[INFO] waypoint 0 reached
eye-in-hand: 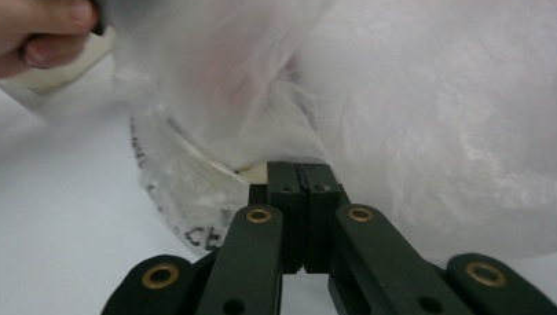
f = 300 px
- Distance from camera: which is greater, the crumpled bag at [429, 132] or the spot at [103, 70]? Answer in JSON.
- {"value": "spot at [103, 70]"}
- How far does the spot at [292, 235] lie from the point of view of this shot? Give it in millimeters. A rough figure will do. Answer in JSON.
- {"value_mm": 83}
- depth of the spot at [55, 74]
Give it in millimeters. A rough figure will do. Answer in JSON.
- {"value_mm": 324}
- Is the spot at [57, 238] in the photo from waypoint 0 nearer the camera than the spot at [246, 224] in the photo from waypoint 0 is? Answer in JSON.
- {"value": false}
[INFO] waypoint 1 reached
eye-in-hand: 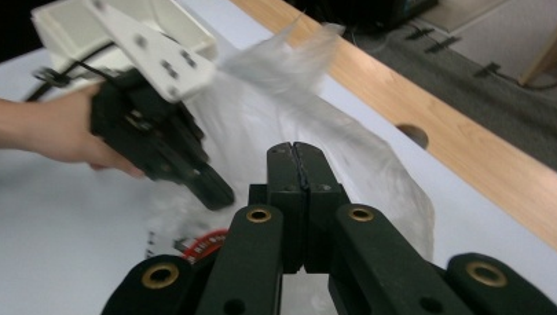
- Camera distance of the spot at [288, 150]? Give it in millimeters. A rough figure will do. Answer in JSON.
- {"value_mm": 121}
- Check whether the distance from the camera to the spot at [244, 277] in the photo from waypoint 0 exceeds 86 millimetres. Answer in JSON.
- {"value": false}
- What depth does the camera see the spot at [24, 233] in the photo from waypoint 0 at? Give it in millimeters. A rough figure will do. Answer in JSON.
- {"value_mm": 213}
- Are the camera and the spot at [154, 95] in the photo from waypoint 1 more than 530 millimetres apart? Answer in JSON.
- {"value": false}
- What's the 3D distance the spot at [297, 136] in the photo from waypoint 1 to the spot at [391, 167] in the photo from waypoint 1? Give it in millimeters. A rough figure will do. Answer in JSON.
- {"value_mm": 118}
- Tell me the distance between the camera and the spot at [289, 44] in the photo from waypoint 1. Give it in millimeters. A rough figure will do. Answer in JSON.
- {"value_mm": 525}
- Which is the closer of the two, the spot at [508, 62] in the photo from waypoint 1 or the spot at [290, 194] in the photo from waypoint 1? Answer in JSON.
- {"value": "spot at [290, 194] in the photo from waypoint 1"}
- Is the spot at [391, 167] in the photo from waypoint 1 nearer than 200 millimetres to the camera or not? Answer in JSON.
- {"value": false}
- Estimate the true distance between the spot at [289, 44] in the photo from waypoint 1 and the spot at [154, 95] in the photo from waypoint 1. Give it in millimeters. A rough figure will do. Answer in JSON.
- {"value_mm": 361}
